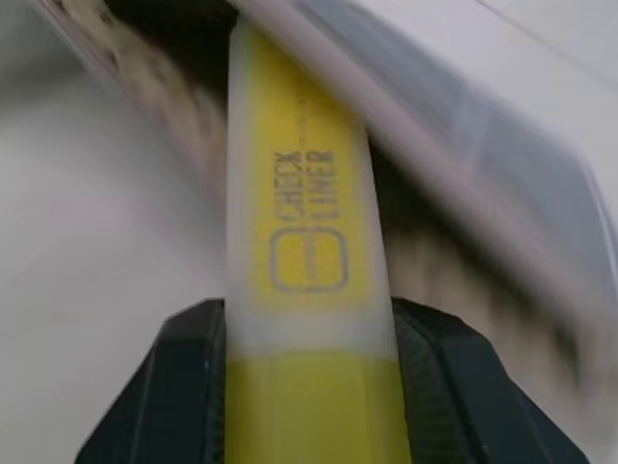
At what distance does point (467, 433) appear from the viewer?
0.066m

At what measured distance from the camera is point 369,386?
8.3cm

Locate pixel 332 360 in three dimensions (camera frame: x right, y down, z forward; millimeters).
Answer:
(3, 18, 84)

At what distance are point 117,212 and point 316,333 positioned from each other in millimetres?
78

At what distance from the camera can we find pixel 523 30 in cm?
27.2

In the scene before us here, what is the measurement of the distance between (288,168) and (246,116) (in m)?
0.014

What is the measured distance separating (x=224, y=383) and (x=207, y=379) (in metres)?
0.012

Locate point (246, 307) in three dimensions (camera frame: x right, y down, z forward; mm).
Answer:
(-9, 11, 90)

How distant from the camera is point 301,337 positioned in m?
0.086

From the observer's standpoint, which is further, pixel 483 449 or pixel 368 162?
pixel 368 162

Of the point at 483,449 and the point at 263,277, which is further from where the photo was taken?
the point at 263,277

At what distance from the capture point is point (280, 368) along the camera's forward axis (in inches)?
3.27

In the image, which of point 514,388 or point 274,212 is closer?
point 514,388

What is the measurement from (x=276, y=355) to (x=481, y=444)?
3.1 centimetres

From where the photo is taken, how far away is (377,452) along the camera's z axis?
7.7 cm

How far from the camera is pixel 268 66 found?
0.115 m

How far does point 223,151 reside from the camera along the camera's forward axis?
0.413ft

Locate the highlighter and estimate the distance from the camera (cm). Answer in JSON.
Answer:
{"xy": [304, 411], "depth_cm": 7.9}
